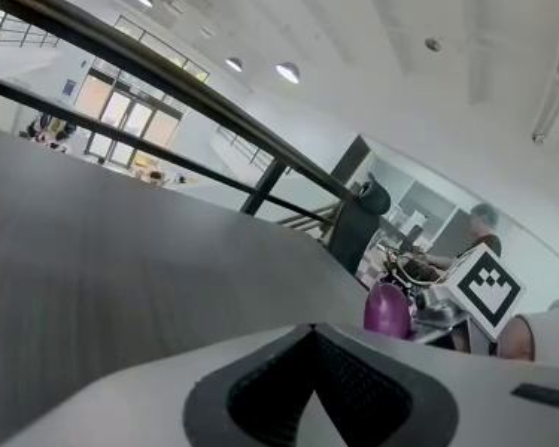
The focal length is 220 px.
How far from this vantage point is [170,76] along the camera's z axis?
479 mm

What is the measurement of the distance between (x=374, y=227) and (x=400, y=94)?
13.251ft

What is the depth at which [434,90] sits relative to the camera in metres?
3.214

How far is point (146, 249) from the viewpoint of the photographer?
316mm

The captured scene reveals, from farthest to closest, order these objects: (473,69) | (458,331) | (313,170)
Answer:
(473,69), (313,170), (458,331)

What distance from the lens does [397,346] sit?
3.17 inches

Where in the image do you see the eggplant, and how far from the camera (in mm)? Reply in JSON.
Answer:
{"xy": [385, 312], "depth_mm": 198}

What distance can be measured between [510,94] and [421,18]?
6.014 feet

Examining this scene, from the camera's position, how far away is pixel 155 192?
18.61 inches

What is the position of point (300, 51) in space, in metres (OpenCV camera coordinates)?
(0.402, -4.380, 4.785)

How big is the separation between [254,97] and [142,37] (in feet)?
12.634

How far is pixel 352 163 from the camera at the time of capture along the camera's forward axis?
4998mm

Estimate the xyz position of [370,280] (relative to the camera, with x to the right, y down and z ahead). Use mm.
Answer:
(546, 359, 1273)

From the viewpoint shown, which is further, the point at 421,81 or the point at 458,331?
the point at 421,81

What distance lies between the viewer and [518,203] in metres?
2.254

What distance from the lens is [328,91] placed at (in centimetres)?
477.0

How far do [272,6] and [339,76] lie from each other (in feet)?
7.420

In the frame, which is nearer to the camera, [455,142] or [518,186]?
[518,186]
